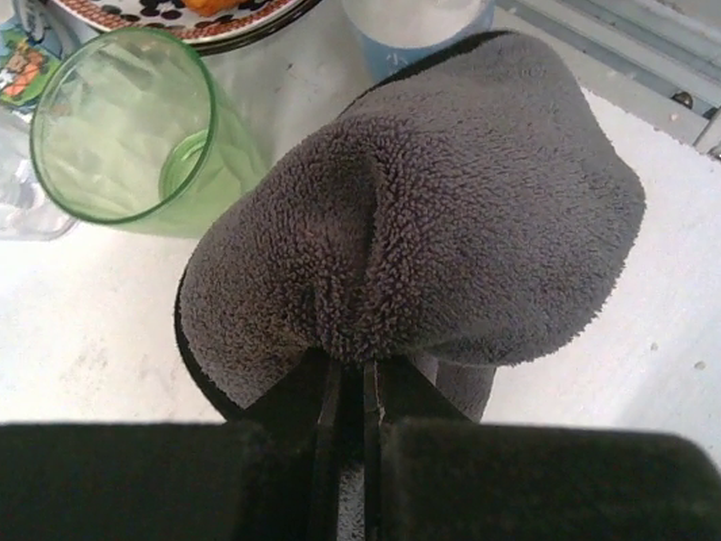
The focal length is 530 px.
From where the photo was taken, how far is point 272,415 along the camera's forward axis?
81 millimetres

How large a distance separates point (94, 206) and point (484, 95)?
17.9cm

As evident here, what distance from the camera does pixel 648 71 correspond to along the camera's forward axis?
0.283m

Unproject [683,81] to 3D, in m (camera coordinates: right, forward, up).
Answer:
(0.171, 0.279, 0.100)

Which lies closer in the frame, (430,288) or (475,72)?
(430,288)

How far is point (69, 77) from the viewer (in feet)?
0.727

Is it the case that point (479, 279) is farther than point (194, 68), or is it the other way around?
point (194, 68)

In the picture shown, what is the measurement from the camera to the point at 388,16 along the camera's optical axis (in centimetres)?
17.9

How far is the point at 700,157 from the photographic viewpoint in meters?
0.251

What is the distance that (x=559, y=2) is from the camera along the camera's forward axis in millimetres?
305

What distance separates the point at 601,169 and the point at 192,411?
23.8 centimetres

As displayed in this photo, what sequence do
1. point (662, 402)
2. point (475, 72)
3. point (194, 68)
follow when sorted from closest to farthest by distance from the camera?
point (475, 72), point (194, 68), point (662, 402)

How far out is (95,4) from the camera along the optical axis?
267mm

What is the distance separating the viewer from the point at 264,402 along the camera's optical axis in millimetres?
87

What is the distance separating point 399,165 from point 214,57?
0.246 meters

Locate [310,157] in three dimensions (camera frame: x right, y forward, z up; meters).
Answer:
(-0.011, 0.114, 0.024)

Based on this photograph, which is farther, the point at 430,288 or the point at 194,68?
the point at 194,68

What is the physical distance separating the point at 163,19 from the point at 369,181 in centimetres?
22.4

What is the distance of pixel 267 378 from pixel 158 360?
19.4 centimetres

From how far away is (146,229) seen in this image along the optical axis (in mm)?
218

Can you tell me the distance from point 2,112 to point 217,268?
0.199m

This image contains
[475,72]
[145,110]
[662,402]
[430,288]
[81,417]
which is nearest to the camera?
[430,288]

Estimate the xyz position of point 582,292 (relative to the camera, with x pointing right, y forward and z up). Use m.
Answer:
(0.046, 0.111, -0.005)
